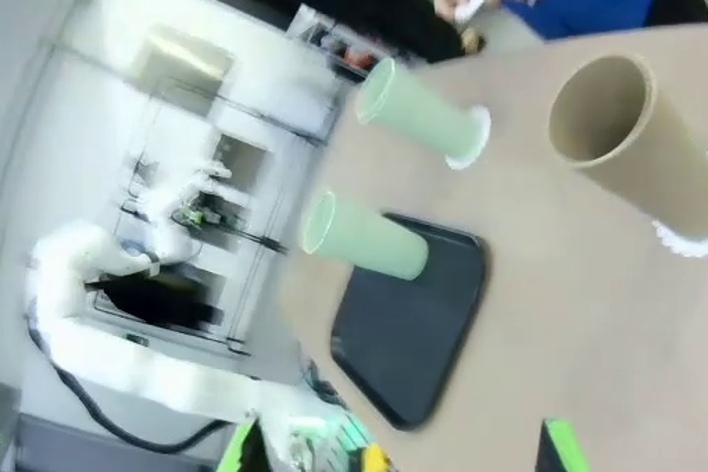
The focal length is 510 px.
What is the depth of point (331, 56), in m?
3.60
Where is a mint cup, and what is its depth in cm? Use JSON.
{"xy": [342, 231], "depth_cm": 61.6}
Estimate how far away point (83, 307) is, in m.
0.94
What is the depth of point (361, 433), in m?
1.00
